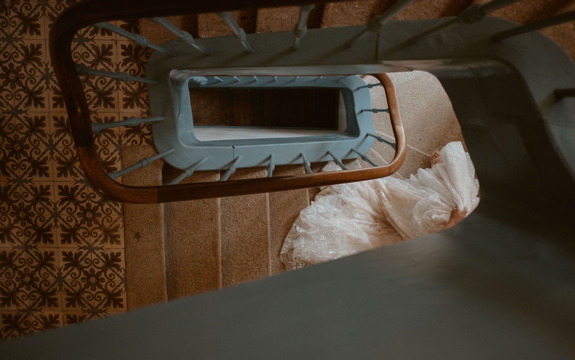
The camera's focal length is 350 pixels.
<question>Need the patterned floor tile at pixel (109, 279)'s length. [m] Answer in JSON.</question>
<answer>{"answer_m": 0.23}</answer>
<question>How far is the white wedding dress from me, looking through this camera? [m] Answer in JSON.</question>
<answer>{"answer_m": 1.63}</answer>
